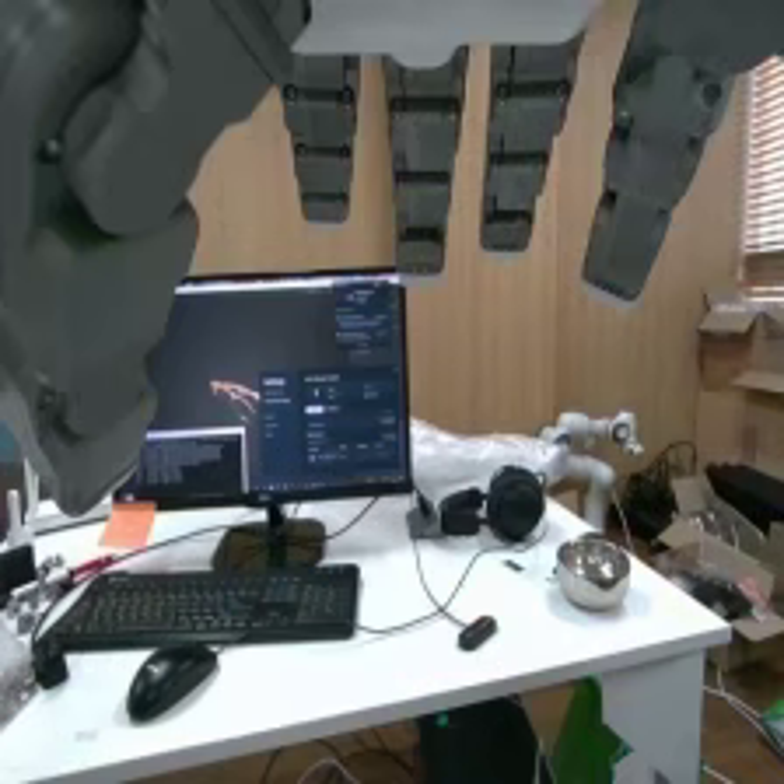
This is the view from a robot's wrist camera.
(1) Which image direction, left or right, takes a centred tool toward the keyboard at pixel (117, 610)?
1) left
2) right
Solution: 1)
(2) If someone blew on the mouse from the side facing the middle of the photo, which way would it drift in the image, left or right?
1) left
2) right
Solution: 1)
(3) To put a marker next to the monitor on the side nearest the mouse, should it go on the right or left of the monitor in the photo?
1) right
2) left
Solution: 2)
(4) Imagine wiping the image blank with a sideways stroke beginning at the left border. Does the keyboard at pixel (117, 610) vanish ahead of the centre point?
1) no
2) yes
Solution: 2)
